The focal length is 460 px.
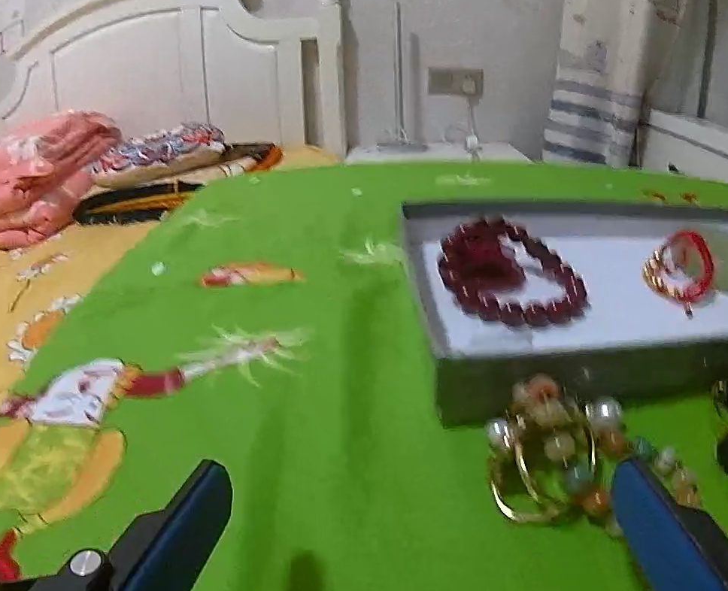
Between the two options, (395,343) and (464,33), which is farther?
(464,33)

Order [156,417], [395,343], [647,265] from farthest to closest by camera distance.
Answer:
[647,265], [395,343], [156,417]

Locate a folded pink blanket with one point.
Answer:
(10,186)

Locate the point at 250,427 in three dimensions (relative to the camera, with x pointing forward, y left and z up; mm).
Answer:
(177, 46, -52)

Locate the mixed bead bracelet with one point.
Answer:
[544, 457]

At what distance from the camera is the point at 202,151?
1055 mm

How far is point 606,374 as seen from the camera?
15.8cm

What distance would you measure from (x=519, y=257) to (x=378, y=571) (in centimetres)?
21.8

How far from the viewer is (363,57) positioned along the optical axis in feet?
4.261

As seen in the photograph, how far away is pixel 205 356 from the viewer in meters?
0.221

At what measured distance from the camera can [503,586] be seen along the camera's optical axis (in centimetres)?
11.0

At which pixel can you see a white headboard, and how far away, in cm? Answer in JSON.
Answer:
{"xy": [183, 59], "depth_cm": 127.1}

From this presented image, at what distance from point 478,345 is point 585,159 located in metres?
1.051

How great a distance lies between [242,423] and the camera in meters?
0.178

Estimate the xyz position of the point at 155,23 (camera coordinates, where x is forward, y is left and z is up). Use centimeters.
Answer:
(120.3, 69.6, 88.0)

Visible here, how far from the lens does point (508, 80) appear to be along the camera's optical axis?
4.287 feet

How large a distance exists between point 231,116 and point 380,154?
1.666 ft

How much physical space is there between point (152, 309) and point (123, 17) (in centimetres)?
147.4

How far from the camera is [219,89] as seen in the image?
1.327 m

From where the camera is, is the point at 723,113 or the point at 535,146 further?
the point at 535,146
